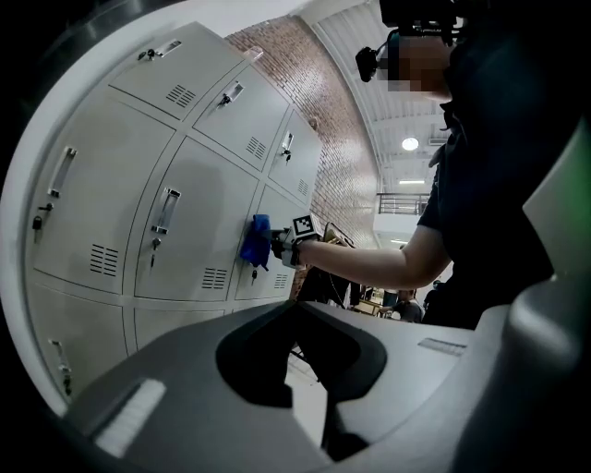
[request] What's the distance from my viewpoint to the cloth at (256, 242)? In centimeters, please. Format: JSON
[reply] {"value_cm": 44.5}
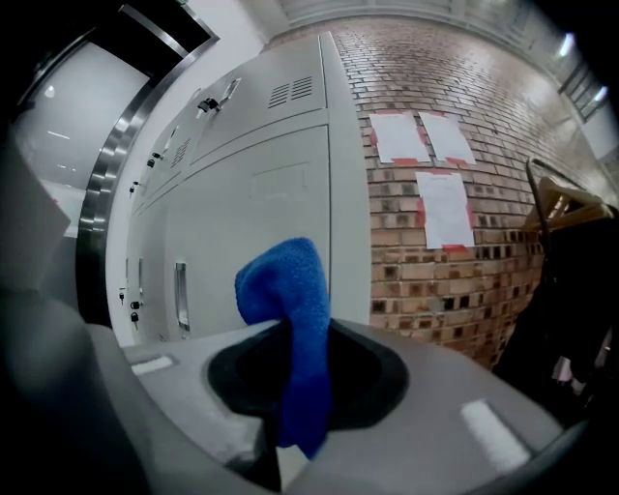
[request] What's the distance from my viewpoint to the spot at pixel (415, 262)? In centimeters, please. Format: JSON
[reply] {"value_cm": 45.6}
